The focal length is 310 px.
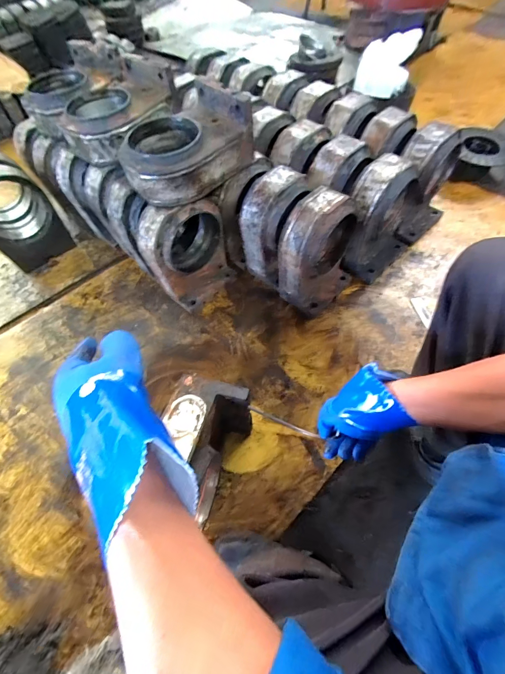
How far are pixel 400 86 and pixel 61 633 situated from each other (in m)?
2.166

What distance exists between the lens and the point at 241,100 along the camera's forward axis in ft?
2.355

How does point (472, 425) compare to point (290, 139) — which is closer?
point (472, 425)

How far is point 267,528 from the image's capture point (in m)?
0.663

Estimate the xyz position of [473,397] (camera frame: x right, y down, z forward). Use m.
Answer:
(0.269, 0.073, 0.382)

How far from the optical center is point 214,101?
0.773 metres

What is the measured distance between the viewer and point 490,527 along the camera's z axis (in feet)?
0.940

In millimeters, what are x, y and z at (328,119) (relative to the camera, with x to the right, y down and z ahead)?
(251, -721, 1039)

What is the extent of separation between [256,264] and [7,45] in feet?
6.353

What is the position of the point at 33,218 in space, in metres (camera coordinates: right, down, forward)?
(-0.727, -0.394, 1.042)

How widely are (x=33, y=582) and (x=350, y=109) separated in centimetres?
152.9

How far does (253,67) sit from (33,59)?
1.298m

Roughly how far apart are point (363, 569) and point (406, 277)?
0.825 meters

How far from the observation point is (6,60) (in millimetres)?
1582

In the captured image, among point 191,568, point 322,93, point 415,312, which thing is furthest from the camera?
point 322,93

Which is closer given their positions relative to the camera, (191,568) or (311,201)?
(191,568)

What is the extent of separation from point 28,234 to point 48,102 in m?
0.394

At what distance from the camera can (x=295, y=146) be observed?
92.7 centimetres

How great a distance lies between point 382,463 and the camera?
0.726 m

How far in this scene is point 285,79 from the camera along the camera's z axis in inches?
44.72

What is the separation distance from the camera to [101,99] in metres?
0.906

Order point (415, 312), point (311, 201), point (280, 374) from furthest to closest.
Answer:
1. point (415, 312)
2. point (280, 374)
3. point (311, 201)

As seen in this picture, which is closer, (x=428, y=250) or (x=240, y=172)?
(x=240, y=172)
